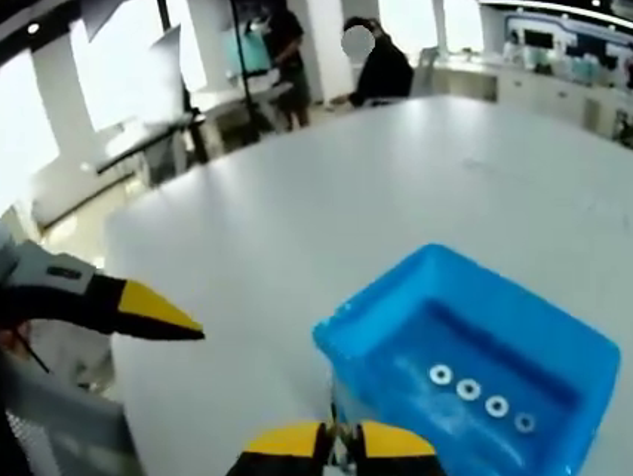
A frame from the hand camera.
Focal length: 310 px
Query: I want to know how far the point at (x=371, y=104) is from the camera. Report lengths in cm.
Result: About 172 cm.
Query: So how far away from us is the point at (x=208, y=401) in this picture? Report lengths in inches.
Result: About 8 in.
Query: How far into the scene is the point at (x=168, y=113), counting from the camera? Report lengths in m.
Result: About 0.71 m.
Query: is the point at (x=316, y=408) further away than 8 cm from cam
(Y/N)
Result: Y.
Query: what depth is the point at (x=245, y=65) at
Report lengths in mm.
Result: About 1637 mm.
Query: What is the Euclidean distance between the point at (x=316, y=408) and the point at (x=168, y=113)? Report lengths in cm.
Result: About 79 cm.
